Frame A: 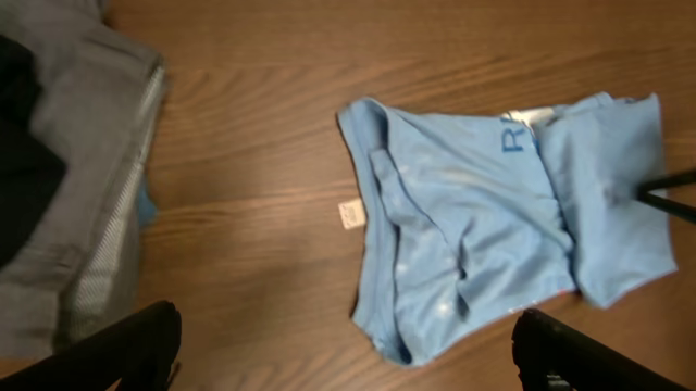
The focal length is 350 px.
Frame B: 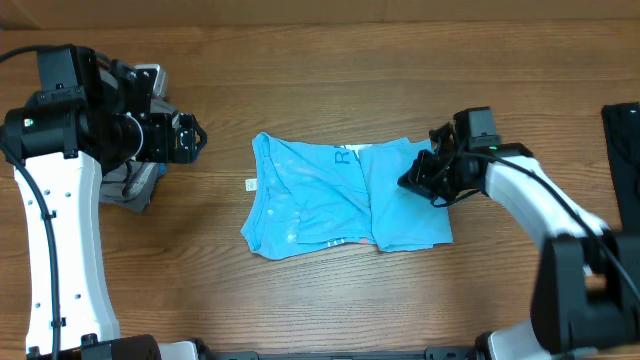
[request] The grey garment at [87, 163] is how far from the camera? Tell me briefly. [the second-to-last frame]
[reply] That's 24.0 centimetres.
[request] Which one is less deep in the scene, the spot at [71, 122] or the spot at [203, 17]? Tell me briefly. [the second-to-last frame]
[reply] Looks like the spot at [71, 122].
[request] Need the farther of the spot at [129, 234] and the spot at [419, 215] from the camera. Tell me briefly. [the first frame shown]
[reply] The farther one is the spot at [419, 215].
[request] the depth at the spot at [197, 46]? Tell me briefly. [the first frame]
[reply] 32.8 centimetres.
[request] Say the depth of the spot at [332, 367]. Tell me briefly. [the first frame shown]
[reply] 35.0 centimetres, roughly.
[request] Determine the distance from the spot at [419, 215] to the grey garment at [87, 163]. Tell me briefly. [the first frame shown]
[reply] ~28.5 centimetres
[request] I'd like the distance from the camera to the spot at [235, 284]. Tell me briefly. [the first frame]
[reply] Estimated at 33.0 centimetres.
